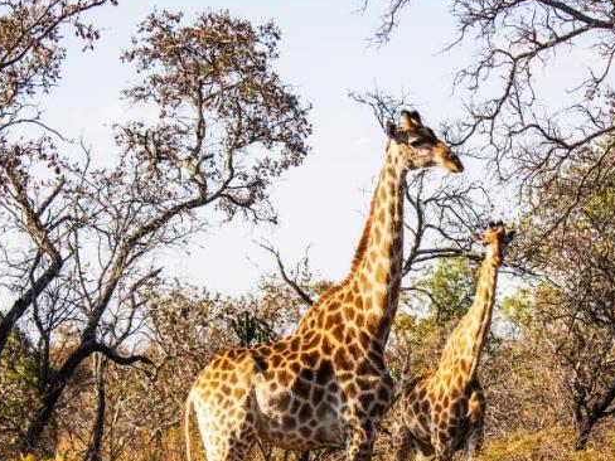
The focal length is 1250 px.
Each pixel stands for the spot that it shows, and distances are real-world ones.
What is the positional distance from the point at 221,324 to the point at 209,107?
93.4 inches

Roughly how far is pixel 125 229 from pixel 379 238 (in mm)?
4042

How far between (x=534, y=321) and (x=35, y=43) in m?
9.00

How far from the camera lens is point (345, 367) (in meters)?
9.55

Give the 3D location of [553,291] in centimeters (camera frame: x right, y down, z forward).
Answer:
(289, 71, 1452)

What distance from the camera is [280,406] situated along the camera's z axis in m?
9.47

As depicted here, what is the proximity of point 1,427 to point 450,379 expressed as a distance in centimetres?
438

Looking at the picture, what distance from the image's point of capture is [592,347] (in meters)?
14.2

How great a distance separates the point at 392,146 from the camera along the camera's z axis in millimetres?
9727

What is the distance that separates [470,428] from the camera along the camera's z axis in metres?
10.2

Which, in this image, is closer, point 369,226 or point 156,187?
point 369,226

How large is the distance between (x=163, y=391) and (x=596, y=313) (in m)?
4.98

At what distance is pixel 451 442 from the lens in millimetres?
10230

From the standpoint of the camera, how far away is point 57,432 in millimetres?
13573

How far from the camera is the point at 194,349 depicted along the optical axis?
13580 millimetres

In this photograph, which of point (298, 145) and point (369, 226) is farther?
point (298, 145)

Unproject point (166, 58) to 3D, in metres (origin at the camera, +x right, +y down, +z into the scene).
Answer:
(-1.44, -1.77, 13.38)

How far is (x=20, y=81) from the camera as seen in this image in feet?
33.6

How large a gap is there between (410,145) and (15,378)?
579 centimetres

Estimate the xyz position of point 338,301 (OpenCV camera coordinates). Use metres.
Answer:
(0.25, 0.56, 9.89)
